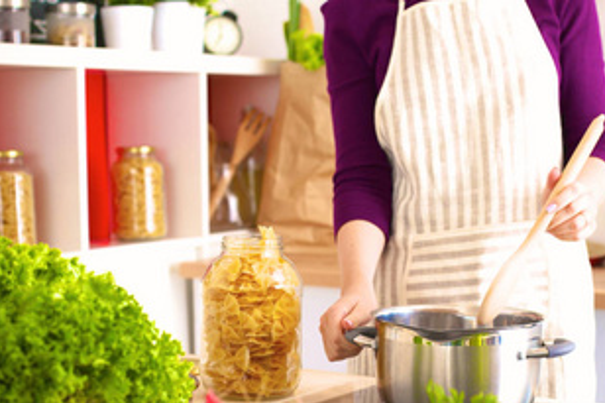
the dry pasta in jar at <252, 319> width, estimated: 12 cm
est. length of the dry pasta in jar at <252, 319>: 22 cm
estimated 3D distance, the cooking utensil at <456, 356> to the dry pasta in jar at <252, 319>: 34 cm
